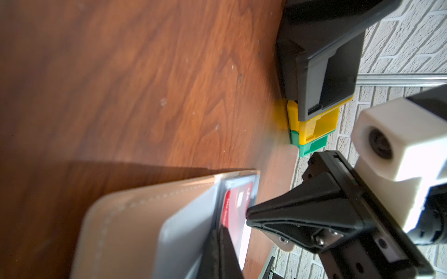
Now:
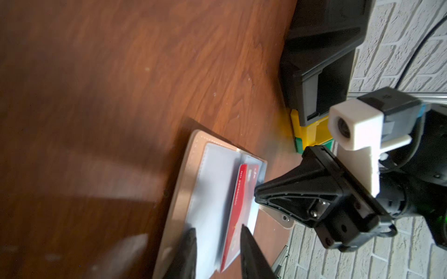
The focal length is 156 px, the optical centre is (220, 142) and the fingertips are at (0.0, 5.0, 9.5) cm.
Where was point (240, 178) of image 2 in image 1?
[226, 208]
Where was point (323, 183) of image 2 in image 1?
[336, 210]
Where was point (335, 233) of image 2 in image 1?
[347, 270]
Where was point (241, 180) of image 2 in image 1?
[227, 211]
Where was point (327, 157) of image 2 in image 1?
[341, 169]
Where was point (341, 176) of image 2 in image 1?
[361, 198]
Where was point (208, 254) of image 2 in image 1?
out of view
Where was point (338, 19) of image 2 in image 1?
out of view
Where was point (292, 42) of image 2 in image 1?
[294, 11]
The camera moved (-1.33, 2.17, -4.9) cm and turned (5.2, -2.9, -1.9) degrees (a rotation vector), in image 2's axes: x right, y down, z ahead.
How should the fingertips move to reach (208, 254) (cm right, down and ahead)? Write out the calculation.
Match in image 1: out of view, so can't triangulate
Depth ≈ 12.7 cm
Right of the camera ≈ -1.0 cm
Down from the camera ≈ 8.5 cm
Offset = (right, down, depth) - fingertips = (-1.0, 8.5, 12.7) - (0.0, 5.0, 9.5) = (-1.0, 3.5, 3.2) cm
Would closing now pinch that exact spot? no
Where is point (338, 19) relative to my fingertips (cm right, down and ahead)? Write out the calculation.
Match in image 1: out of view, so can't triangulate
Depth ≈ 17.5 cm
Right of the camera ≈ 13.3 cm
Down from the camera ≈ -13.0 cm
Offset = (right, down, depth) - fingertips = (13.3, -13.0, 17.5) - (0.0, 5.0, 9.5) = (13.3, -18.0, 8.0) cm
Would closing now pinch that exact spot? no
